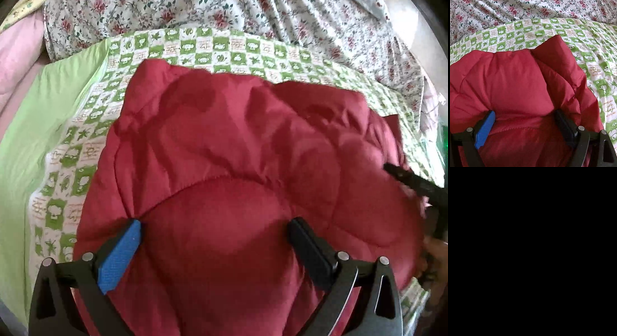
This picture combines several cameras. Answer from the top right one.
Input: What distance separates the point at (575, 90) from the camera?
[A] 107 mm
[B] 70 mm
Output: [A] 107 mm
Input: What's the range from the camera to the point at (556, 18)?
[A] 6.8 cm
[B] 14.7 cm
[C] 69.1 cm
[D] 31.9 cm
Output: [D] 31.9 cm
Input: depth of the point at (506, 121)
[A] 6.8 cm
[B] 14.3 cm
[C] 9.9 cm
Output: [C] 9.9 cm
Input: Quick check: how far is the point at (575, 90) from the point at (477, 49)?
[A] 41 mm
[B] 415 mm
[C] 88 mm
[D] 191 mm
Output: [B] 415 mm
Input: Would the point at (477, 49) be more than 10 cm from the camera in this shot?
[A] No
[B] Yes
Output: [B] Yes
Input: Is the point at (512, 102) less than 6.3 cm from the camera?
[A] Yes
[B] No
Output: [B] No
